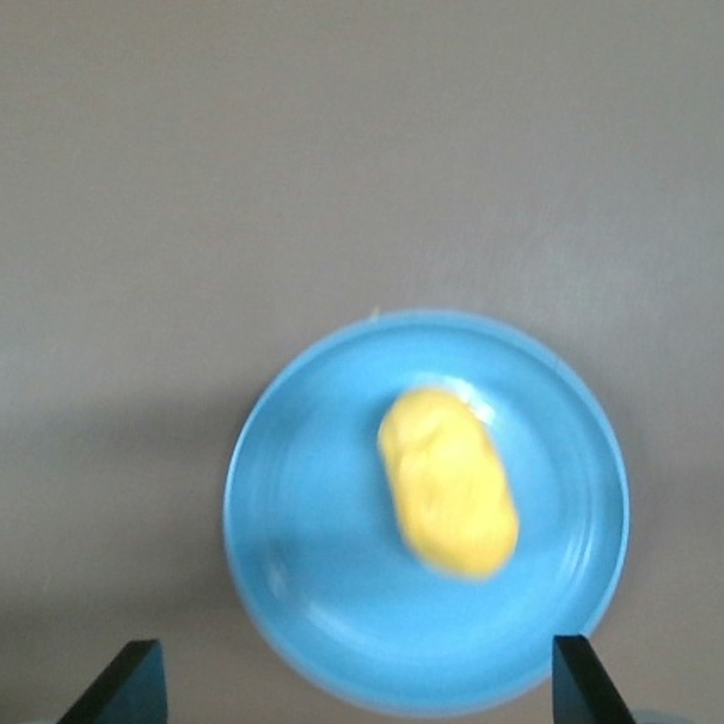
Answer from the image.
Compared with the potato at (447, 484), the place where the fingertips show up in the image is lower.
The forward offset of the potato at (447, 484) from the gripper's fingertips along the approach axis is 14 cm.
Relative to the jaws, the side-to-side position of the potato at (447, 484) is 3 cm right.
